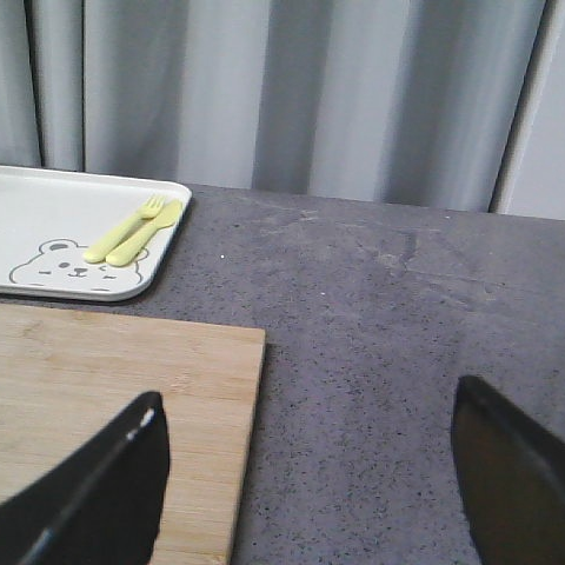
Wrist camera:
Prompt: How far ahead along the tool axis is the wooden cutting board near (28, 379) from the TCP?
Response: 0.238 meters more.

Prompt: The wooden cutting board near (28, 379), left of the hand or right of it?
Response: It's left for the wooden cutting board near (28, 379).

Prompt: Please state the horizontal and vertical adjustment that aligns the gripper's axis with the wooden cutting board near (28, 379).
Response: You'd move 0.187 meters to the left and 0.134 meters down.

